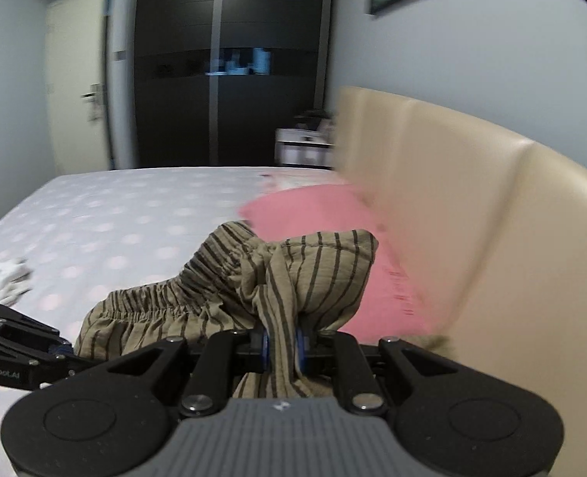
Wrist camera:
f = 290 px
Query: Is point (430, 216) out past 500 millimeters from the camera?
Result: yes
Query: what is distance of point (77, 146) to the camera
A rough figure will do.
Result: 2138 millimeters or so.
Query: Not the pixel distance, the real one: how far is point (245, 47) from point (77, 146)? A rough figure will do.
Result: I get 1837 millimeters.
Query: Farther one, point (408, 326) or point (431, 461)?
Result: The farther one is point (408, 326).
